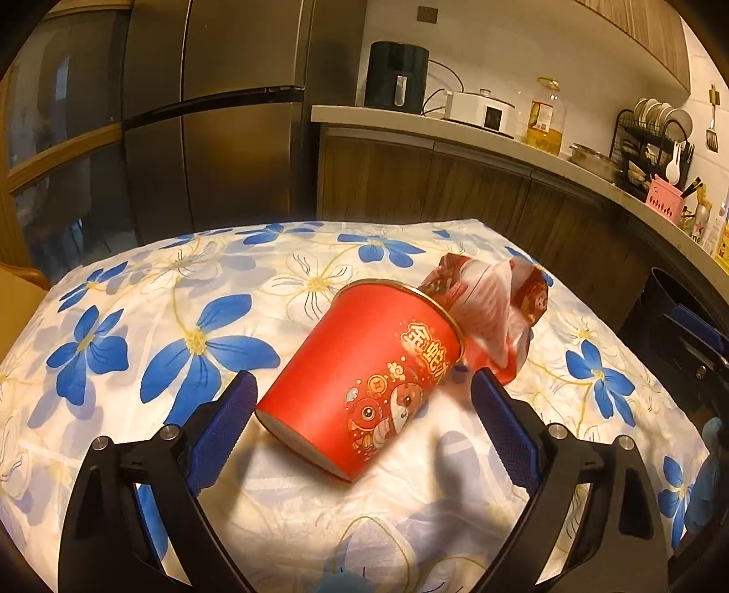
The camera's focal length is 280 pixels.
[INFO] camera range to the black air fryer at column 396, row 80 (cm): 75.5
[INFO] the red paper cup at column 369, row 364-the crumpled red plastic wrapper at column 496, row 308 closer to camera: red paper cup
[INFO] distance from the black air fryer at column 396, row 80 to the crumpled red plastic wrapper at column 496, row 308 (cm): 98.2
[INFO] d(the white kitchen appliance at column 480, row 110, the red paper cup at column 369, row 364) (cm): 98.9
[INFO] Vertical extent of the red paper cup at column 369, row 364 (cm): 6.3
